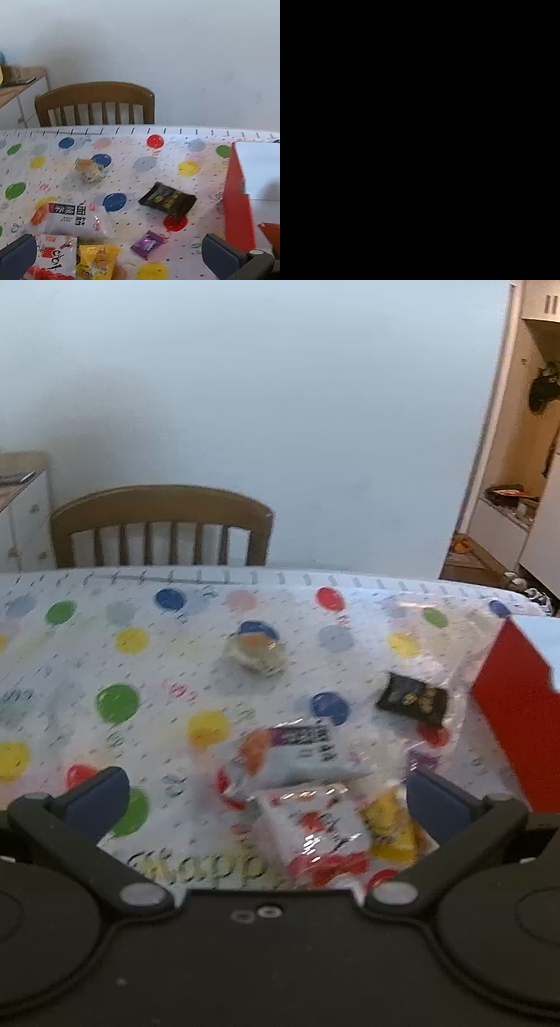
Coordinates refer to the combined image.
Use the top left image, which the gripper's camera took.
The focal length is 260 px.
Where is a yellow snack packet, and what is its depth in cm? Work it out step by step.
Pixel: (97, 267)
Edge pixels: (77, 264), (115, 272)
Span in pixels = sqrt((115 - 77)^2 + (272 - 264)^2) = 39 px
Real span: about 4.8 cm
Distance from the camera = focal length * real span / span in pixels = 260 * 4.8 / 39 = 32.0 cm
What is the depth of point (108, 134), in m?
0.622
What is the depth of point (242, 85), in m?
1.109
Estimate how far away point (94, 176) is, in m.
0.465
